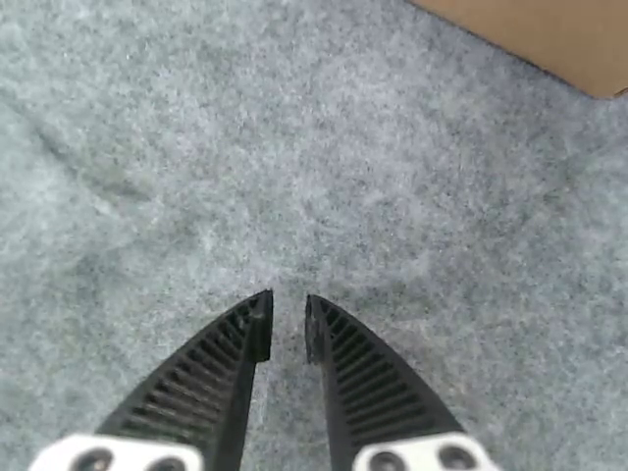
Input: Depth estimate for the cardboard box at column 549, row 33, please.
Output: Approx. 13.9 cm.
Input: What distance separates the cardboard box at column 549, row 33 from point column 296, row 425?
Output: Approx. 14.7 cm.
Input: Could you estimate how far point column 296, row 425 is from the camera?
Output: Approx. 14.2 cm.
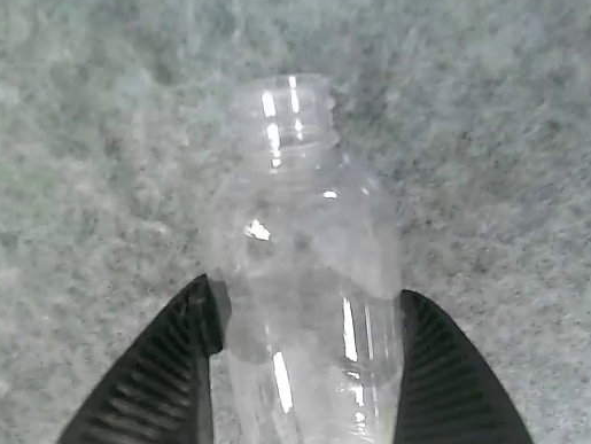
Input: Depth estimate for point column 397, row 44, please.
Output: Approx. 11.5 cm.
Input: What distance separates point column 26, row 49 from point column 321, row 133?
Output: Approx. 6.8 cm.
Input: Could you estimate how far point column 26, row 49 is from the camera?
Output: Approx. 11.9 cm.
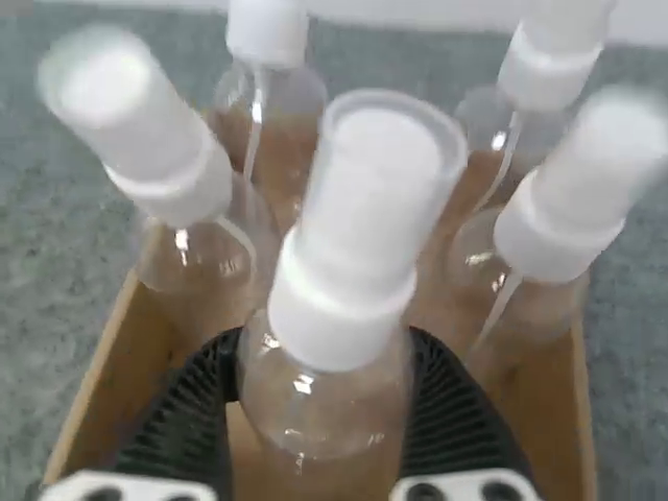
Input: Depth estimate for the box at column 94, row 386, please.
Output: Approx. 14.8 cm.
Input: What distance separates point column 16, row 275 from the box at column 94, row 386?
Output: Approx. 11.0 cm.
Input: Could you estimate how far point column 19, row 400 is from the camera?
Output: Approx. 19.3 cm.
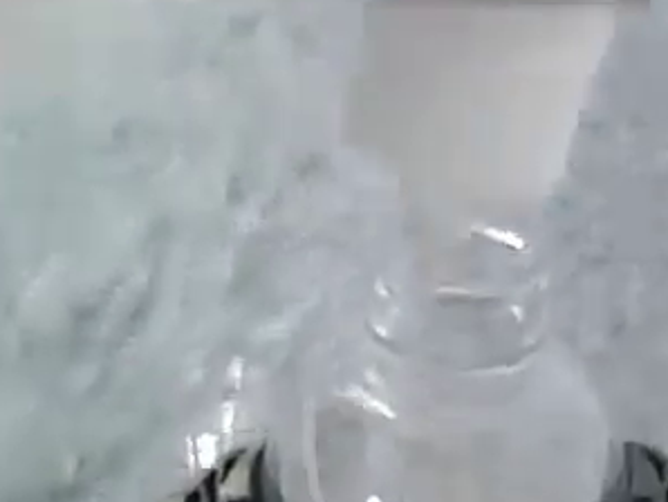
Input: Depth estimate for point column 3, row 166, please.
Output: Approx. 28.4 cm.
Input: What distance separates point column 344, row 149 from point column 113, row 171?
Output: Approx. 6.2 cm.
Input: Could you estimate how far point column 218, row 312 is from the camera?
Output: Approx. 25.9 cm.
